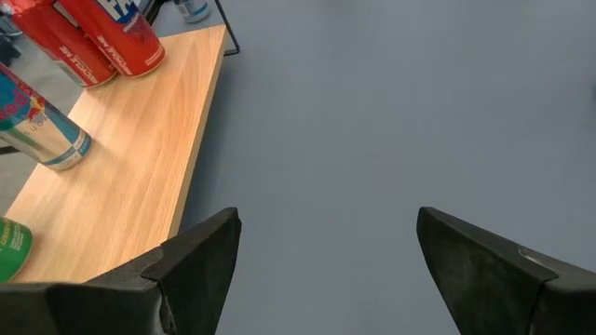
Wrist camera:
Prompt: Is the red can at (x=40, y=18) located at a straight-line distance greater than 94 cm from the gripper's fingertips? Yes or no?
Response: no

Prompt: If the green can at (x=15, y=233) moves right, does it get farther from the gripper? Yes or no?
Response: no

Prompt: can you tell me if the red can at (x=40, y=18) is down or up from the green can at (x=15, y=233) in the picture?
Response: up

